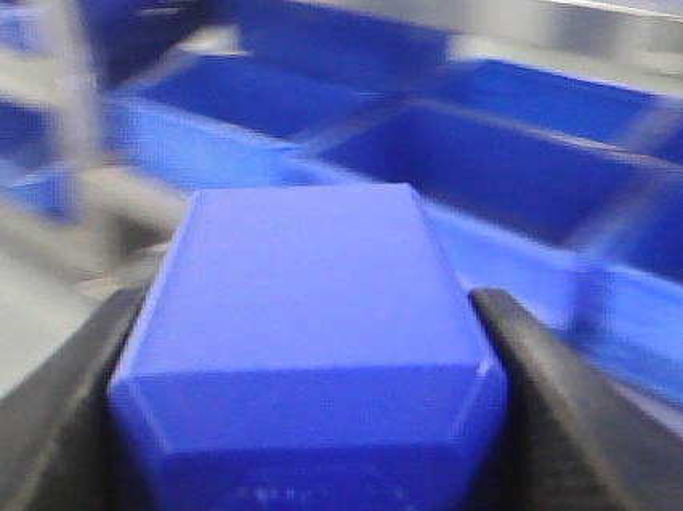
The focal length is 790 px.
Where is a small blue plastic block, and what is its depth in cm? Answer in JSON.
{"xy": [307, 391], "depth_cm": 8.8}
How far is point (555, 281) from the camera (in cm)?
104.3
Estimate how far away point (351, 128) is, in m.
1.381
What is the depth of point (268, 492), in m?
0.087
